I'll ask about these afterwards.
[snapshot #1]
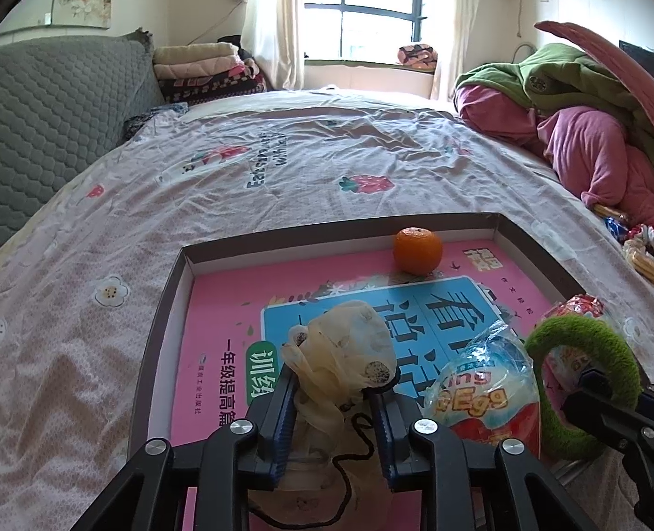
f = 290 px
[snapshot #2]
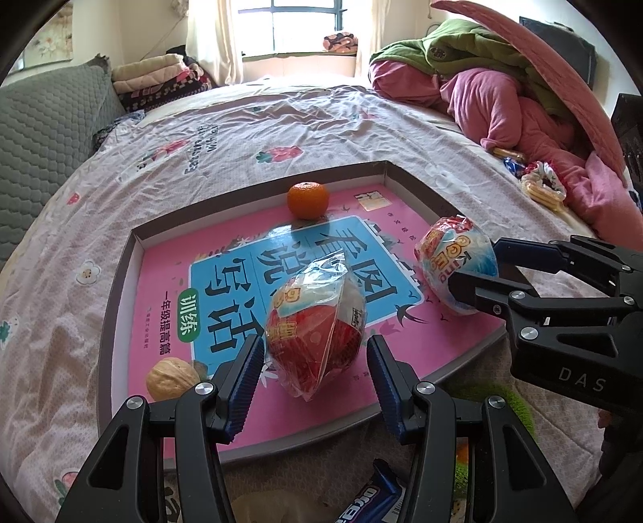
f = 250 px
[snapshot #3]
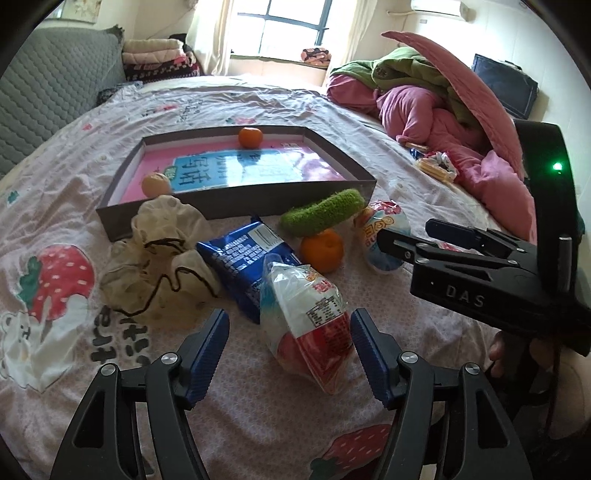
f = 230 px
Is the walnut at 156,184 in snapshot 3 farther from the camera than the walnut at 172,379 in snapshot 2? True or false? True
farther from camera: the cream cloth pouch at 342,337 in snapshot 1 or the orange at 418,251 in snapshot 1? The orange
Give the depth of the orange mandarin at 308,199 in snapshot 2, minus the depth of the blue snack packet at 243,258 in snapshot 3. 6.8 centimeters
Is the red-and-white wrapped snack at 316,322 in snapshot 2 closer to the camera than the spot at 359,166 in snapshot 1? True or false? True
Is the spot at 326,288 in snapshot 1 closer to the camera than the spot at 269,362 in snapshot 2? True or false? False
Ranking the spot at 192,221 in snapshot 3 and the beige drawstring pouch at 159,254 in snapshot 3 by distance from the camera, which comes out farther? The spot at 192,221 in snapshot 3
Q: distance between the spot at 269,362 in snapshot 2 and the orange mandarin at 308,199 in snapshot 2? 14.7 centimeters
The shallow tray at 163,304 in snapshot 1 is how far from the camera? 17.0 centimeters
